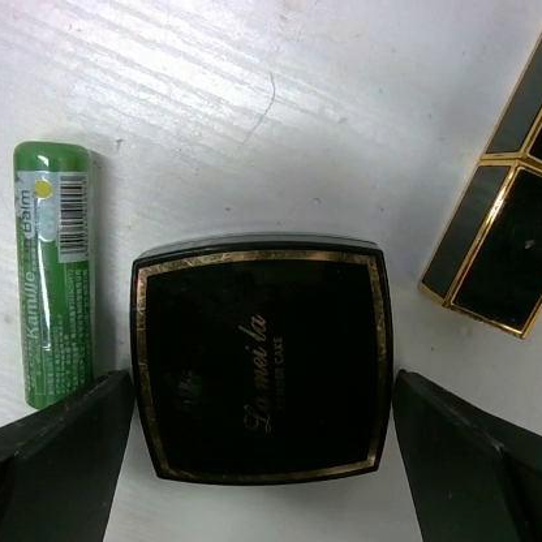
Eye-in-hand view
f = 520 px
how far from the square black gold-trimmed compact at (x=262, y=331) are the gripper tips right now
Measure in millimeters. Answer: It measures 27 mm.
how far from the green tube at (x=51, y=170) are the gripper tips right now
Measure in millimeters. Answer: It measures 78 mm.
